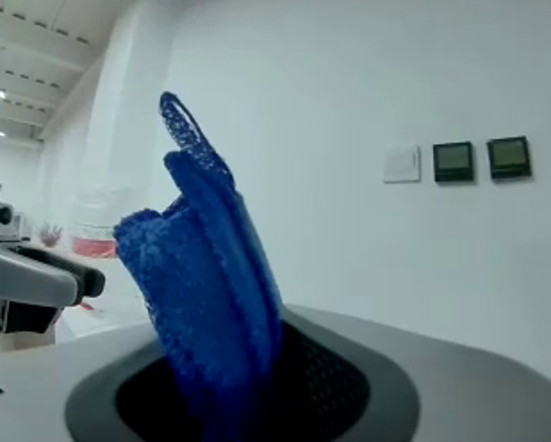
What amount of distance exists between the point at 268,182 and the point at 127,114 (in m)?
0.902

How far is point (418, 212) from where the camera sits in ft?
2.003

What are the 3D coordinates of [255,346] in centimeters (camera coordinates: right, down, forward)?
(-0.6, 3.8, 7.9)

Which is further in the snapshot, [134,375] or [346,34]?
[346,34]

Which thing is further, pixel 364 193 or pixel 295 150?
pixel 295 150

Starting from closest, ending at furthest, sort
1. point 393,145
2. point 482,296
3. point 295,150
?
point 482,296, point 393,145, point 295,150

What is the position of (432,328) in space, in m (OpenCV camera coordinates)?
(0.369, 0.263, 0.588)

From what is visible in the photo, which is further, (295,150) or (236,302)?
(295,150)

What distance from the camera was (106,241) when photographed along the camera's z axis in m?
0.784

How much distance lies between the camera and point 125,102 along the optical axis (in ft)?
3.849

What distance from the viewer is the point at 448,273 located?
22.45 inches

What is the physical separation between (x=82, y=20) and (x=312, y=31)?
8.003ft

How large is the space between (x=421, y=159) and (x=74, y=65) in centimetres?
311.2

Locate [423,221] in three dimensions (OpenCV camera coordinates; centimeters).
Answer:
(35.1, 1.0, 60.4)

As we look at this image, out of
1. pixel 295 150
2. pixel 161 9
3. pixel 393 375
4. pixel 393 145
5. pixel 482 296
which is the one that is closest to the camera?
pixel 393 375

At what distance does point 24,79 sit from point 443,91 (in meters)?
4.505

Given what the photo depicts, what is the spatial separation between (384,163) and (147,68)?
131.8cm

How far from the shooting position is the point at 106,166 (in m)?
1.154

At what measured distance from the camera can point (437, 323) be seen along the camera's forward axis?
0.582 meters

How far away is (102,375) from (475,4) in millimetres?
914

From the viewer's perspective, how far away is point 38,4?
136.4 cm

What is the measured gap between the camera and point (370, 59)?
0.656 metres

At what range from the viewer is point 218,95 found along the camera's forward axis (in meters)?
1.014
